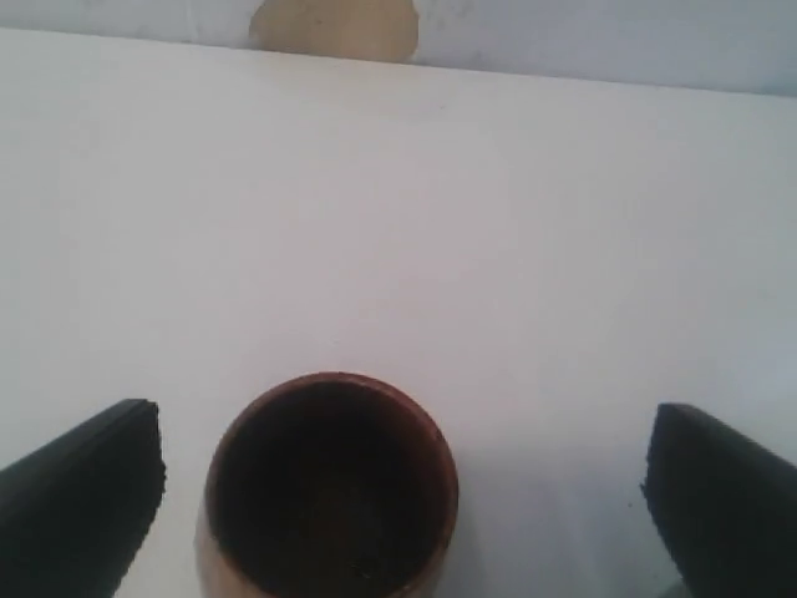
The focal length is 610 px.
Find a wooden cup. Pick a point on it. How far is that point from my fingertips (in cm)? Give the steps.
Where the fingertips would meet: at (405, 435), depth: about 12.0 cm
Wooden cup: at (329, 500), depth: about 22.7 cm
Ahead = object depth - fingertip depth = 22.7 - 12.0 = 10.7 cm
Right of the fingertips: about -2.6 cm
Down from the fingertips: about 5.2 cm
Total distance = sqrt(ahead^2 + right^2 + down^2) = sqrt(10.7^2 + (-2.6)^2 + 5.2^2) = 12.2 cm
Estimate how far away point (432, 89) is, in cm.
43.9
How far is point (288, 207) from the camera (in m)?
0.339
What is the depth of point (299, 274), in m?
0.309
